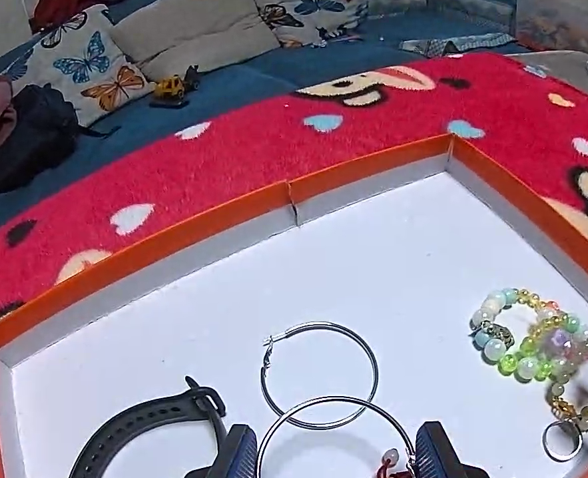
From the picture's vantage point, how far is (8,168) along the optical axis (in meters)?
1.003

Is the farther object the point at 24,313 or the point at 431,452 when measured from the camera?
the point at 24,313

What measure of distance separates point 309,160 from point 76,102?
129.5cm

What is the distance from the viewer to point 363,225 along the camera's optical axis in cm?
22.7

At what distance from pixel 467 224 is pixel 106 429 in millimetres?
213

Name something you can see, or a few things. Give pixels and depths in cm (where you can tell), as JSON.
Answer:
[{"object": "orange-rimmed white tray", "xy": [368, 170], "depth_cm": 23.2}, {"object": "black wristband", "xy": [115, 449], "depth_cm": 14.2}, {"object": "silver ring", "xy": [562, 443]}, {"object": "matching hoop", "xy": [375, 368]}]

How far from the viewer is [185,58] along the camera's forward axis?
1.420 metres

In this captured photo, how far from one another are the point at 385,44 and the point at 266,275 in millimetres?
1545

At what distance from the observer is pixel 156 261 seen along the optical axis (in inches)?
7.87

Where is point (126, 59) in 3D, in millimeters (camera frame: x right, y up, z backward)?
(-650, 720, -1389)

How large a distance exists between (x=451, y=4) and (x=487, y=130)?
77.81 inches

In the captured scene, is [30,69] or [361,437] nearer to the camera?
[361,437]

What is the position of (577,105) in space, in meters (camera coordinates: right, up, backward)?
(0.295, 0.164, -0.351)

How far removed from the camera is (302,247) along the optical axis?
21.8cm

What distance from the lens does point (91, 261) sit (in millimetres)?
238

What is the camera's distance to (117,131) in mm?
1168

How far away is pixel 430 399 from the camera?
15.1 cm

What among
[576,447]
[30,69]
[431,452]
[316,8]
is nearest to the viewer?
[431,452]
